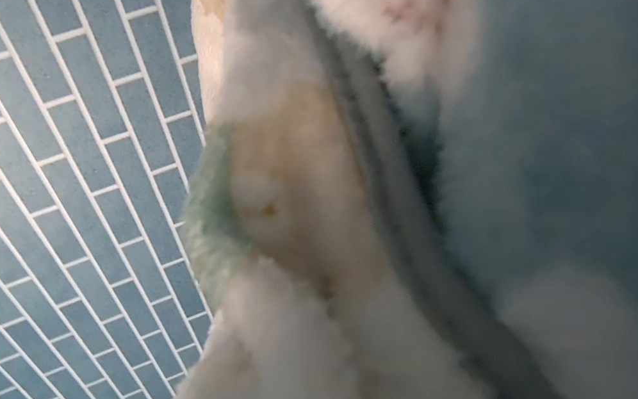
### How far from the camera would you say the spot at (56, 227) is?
Depth: 54.2 cm.

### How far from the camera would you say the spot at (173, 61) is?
Depth: 48.4 cm.

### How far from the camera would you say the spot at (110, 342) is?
Depth: 68.4 cm.

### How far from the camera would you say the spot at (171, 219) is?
Depth: 60.5 cm.

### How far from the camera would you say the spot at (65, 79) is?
Depth: 45.3 cm.

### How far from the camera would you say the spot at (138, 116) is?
Depth: 50.7 cm.

